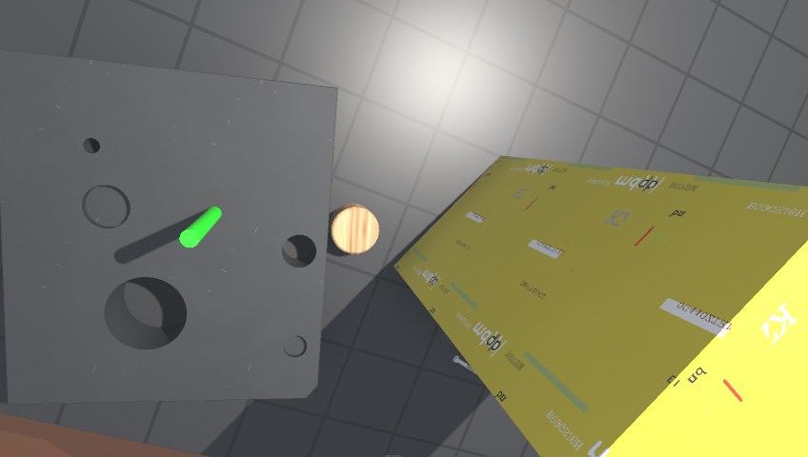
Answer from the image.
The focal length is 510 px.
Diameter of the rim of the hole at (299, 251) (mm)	19
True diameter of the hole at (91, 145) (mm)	8
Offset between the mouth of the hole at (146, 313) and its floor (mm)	33
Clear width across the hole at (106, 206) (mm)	22
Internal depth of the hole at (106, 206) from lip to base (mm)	5
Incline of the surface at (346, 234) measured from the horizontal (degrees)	0
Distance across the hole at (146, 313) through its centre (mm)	41
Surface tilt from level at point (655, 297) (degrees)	90
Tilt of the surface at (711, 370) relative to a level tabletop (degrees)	0
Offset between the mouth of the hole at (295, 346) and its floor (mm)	3
